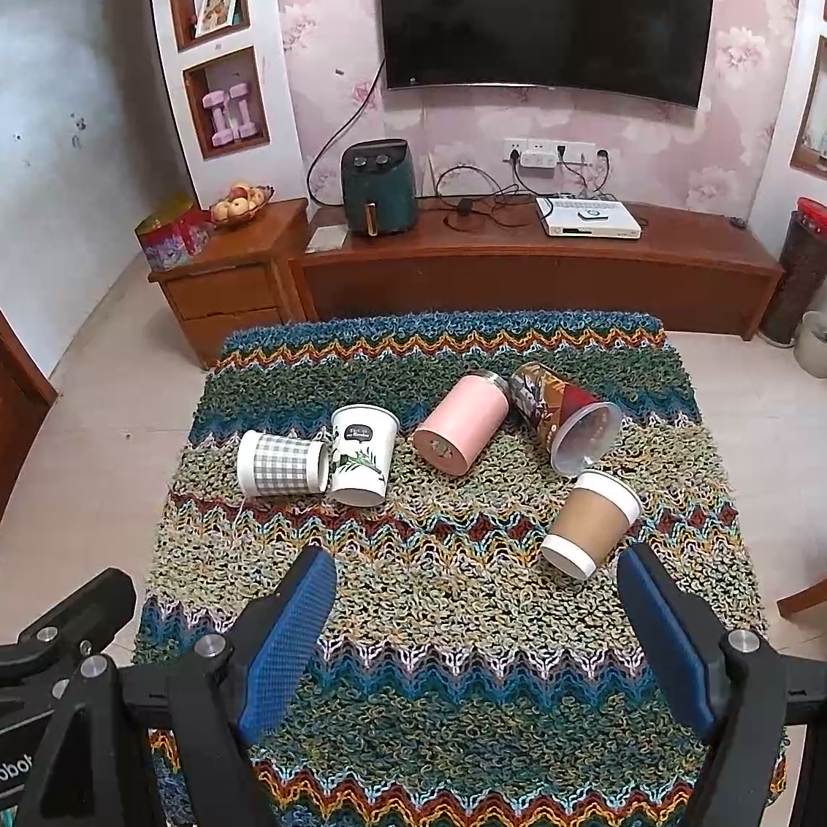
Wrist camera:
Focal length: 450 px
comparing the pink cup at (456, 431) and the green air fryer, the one that's actually smaller is the pink cup.
Compared with the green air fryer, the pink cup at (456, 431) is, in distance from the camera, closer.
The depth of the white panda cup at (363, 431) relative to the green air fryer, from the camera's perspective: closer.
Along the image's vertical axis, the green air fryer is displaced from the white panda cup at (363, 431) in this direction: up.
In this shot, the vertical image direction of the green air fryer with respect to the pink cup at (456, 431) is up.
